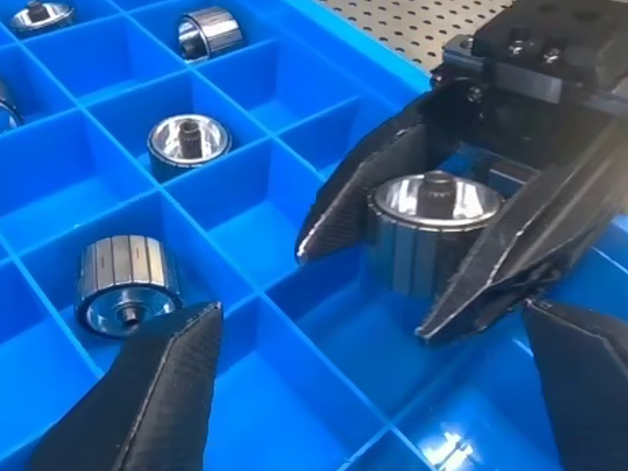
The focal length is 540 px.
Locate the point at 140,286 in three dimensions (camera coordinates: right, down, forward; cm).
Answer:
(-5.6, 1.7, 17.3)

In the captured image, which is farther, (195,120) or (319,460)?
(195,120)

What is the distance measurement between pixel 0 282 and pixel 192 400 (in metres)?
0.117

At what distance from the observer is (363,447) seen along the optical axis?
0.147 metres

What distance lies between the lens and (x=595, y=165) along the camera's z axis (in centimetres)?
13.3

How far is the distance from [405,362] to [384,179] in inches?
2.79

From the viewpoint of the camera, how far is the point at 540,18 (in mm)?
151

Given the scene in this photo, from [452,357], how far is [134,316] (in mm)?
111

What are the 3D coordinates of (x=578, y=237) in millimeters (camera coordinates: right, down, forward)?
(62, 1, 125)

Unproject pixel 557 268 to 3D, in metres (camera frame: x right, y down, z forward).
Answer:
(0.059, 0.008, 0.128)

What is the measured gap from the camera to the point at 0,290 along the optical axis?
0.170 m

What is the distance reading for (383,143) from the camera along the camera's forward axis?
0.159 metres

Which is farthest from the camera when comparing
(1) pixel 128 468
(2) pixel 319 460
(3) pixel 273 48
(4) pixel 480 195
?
(3) pixel 273 48

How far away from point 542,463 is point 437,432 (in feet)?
0.117

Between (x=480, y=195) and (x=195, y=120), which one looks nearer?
(x=480, y=195)

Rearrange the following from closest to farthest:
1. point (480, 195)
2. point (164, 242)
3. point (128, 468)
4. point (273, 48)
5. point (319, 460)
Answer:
point (128, 468)
point (480, 195)
point (319, 460)
point (164, 242)
point (273, 48)

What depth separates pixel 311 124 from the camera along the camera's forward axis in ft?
0.751

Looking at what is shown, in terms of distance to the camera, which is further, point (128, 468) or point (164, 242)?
point (164, 242)

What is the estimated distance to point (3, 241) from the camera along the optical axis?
0.571ft

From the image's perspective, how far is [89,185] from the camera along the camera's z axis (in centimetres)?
23.1

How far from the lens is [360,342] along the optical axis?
0.629ft

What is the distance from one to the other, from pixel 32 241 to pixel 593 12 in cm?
20.6

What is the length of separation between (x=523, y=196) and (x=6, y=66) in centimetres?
22.5
